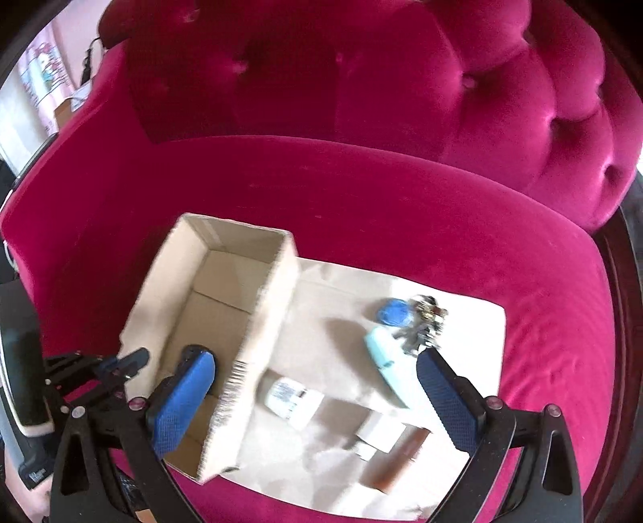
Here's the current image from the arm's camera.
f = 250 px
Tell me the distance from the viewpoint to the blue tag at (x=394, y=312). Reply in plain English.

The range from the camera to the blue tag at (x=394, y=312) is 8.9 inches.

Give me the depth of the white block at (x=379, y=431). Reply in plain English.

The white block at (x=379, y=431) has a depth from the camera of 6.9 inches.

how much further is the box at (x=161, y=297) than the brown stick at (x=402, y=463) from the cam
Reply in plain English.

The box at (x=161, y=297) is more remote from the camera than the brown stick at (x=402, y=463) by 1.3 inches.

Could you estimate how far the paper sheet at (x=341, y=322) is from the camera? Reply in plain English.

Along the camera's viewing axis, the paper sheet at (x=341, y=322) is 9.3 inches out.

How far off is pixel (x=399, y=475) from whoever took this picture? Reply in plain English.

Measured from the camera, pixel (x=399, y=475) is 6.7 inches away.

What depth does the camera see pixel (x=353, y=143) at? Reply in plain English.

The range from the camera to pixel (x=353, y=143) is 14.4 inches.

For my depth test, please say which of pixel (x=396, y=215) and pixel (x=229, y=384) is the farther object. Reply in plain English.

For pixel (x=396, y=215) versus pixel (x=229, y=384), the deeper object is pixel (x=396, y=215).

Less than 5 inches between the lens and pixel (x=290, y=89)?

no

